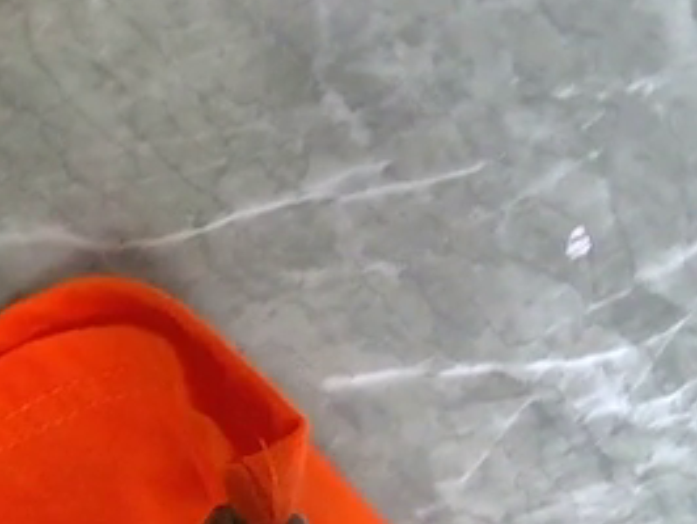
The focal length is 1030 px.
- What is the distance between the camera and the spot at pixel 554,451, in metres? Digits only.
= 0.260
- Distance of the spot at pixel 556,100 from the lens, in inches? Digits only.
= 8.8
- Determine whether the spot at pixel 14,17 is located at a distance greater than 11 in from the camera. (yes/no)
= No
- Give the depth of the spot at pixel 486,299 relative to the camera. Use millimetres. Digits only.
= 234
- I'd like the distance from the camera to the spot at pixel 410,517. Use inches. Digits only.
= 9.8
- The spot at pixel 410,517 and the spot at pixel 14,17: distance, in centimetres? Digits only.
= 14.6
